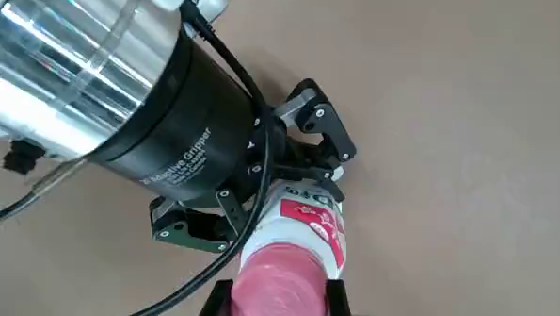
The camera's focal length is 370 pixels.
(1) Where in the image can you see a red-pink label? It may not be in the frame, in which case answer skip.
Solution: (312, 218)
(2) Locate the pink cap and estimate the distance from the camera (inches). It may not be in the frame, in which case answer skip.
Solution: (278, 296), 5.5 in
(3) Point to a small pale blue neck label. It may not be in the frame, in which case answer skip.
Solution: skip
